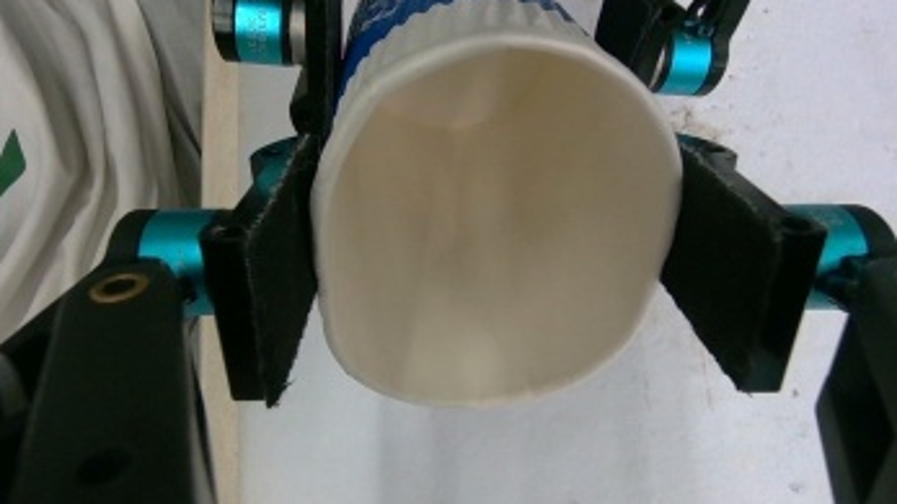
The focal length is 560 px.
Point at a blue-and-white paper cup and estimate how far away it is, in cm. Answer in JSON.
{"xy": [497, 187], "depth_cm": 13.6}
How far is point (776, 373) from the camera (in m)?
0.084
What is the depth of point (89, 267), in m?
0.246
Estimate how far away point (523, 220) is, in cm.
12.7
